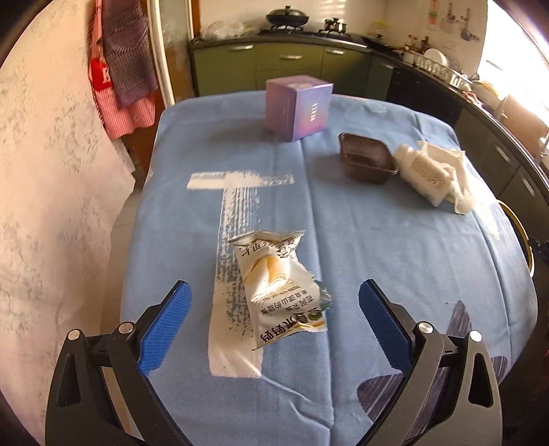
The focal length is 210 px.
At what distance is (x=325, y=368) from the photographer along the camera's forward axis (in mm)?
121

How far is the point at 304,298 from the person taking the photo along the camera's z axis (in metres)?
0.122

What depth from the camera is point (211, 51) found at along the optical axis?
0.956 metres

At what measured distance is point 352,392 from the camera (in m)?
0.108

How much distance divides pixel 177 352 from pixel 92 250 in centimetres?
75.4

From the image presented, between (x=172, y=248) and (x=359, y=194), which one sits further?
(x=359, y=194)

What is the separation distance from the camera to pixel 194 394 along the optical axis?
0.107 metres

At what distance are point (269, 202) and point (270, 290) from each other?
0.099 meters

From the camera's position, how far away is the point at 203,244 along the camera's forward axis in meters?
0.178

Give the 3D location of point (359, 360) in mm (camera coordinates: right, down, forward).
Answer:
(64, 99, 123)

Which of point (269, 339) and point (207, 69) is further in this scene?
point (207, 69)

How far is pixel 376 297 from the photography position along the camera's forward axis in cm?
8.8

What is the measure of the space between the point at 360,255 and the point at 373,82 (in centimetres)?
165.3

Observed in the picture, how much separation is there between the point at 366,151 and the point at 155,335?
0.291 metres

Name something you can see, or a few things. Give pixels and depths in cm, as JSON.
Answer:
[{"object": "blue-clothed bench", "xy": [377, 240], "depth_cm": 18.3}, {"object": "crumpled white snack wrapper", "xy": [279, 286], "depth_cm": 13.2}]

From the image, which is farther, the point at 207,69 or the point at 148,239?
the point at 207,69

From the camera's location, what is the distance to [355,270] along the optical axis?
166mm

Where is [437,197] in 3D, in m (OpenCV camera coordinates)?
(0.195, -0.035, 0.191)
